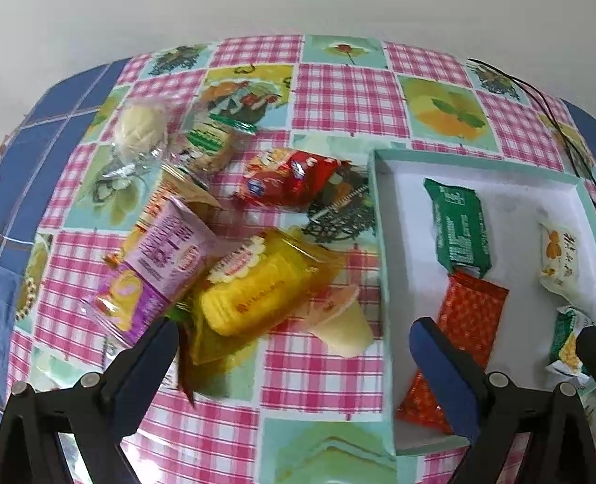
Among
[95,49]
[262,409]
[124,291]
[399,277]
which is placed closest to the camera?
[124,291]

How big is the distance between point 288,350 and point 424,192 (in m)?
0.175

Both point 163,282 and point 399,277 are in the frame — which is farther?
point 399,277

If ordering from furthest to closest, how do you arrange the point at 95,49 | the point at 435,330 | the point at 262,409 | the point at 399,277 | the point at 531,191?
1. the point at 95,49
2. the point at 531,191
3. the point at 399,277
4. the point at 262,409
5. the point at 435,330

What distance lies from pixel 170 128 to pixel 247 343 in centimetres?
24.1

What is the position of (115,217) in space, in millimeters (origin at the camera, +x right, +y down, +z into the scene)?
(-177, -23, 237)

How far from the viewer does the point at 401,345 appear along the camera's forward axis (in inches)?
7.32

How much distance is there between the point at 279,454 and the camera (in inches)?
6.16

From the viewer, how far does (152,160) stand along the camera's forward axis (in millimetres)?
263

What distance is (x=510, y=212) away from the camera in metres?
0.227

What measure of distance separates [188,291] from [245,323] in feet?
0.136

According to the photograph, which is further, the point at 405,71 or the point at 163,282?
the point at 405,71

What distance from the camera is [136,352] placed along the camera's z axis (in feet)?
0.249

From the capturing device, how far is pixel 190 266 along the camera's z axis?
6.58 inches

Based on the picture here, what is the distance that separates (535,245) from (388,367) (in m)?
0.200

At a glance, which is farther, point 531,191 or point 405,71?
point 405,71

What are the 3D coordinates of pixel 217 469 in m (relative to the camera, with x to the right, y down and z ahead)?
(-0.055, 0.161, 0.149)

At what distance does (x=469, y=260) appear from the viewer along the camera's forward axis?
18.1 centimetres

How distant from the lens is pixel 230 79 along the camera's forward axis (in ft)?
1.010

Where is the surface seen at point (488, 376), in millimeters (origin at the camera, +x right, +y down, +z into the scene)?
(58, 41, 66)

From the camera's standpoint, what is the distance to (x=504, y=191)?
23.7cm

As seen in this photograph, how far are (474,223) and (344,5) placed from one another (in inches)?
13.84

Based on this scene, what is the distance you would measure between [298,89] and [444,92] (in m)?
0.187
